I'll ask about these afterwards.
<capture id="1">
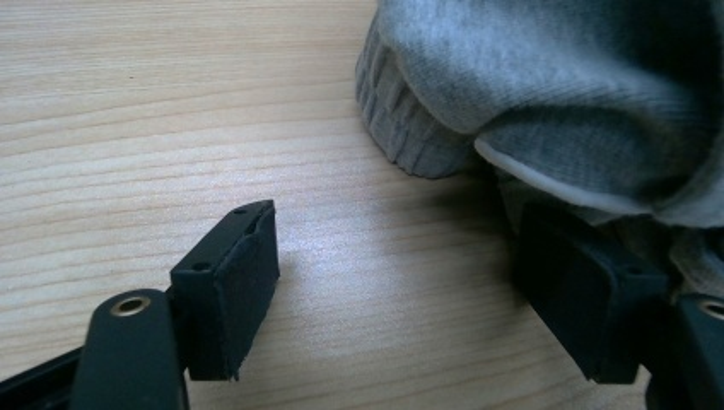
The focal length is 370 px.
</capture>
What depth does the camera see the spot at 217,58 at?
~5.9 in

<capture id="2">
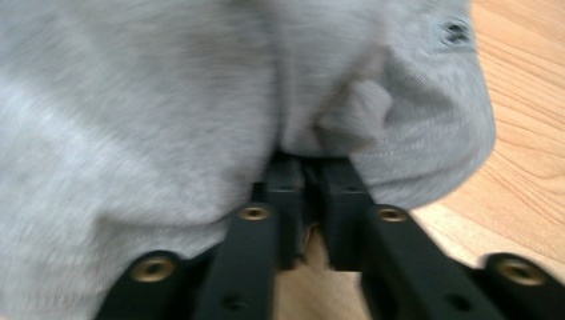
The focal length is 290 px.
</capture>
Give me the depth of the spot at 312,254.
~3.7 in

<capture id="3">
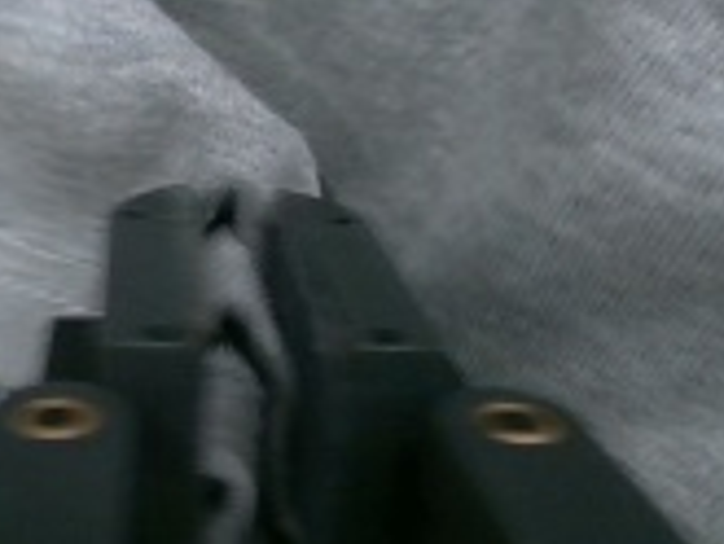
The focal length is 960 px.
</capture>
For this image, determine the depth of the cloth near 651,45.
~3.9 in

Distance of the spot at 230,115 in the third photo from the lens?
~3.9 in

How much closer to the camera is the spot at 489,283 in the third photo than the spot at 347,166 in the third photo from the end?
0.9 in

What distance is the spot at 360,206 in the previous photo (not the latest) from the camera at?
~3.0 in

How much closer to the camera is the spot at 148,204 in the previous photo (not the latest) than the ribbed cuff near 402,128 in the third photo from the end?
0.8 in

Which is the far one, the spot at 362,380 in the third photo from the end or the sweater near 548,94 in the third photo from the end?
the spot at 362,380 in the third photo from the end

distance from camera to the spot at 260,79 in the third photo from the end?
~5.7 in

